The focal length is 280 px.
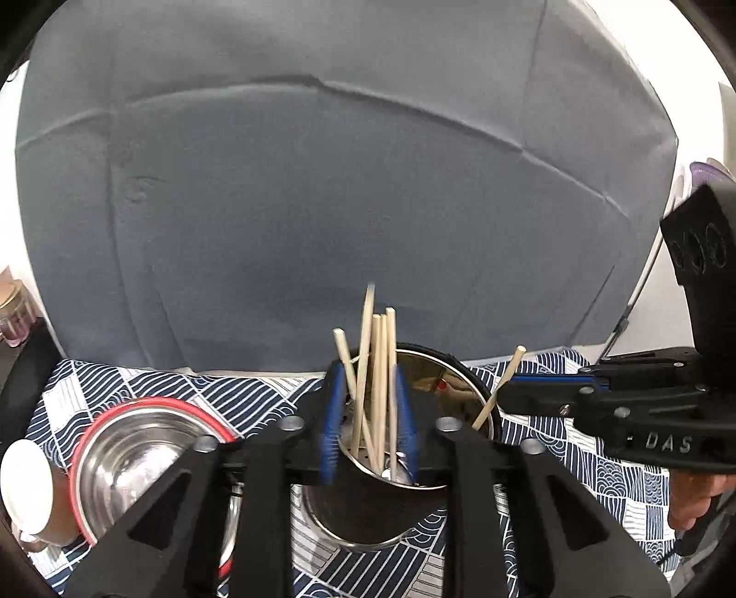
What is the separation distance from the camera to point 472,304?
347mm

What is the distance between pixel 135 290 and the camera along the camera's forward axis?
225mm

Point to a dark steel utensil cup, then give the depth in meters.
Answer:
(456, 382), 0.180 meters

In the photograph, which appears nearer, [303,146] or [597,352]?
[303,146]

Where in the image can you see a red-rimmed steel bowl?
(138, 456)

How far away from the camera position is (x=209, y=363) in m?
0.30

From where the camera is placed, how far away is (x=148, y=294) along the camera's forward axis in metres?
0.23

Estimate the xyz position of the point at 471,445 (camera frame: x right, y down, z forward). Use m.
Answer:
(0.029, 0.040, 0.067)

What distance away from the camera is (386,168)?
0.740 feet

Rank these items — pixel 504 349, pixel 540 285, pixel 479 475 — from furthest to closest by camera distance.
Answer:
pixel 504 349 > pixel 540 285 > pixel 479 475

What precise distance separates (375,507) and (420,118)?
28.2cm

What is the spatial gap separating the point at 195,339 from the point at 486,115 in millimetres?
384

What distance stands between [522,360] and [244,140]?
516 millimetres

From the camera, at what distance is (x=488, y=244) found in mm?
298

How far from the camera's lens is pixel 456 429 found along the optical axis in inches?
2.95

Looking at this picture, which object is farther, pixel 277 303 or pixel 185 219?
pixel 277 303

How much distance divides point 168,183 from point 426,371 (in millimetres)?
257

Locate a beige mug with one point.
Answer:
(28,488)

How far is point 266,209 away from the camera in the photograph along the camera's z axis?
22.2 centimetres

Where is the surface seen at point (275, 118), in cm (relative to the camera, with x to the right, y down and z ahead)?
(-7.1, -14.0, 18.0)
